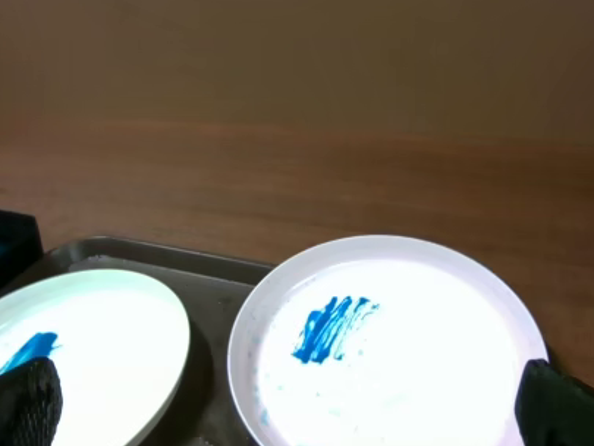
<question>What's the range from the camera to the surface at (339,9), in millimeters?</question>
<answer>About 552 mm.</answer>
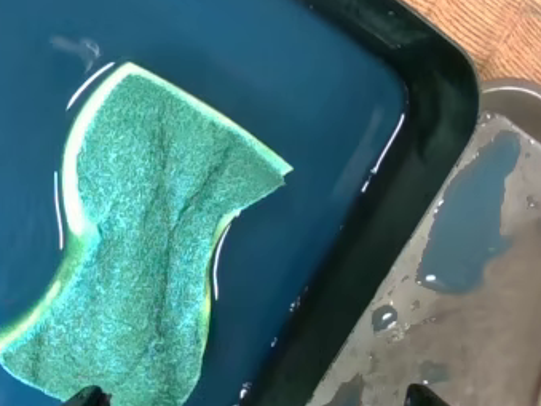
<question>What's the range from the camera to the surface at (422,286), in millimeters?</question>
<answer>About 244 mm.</answer>
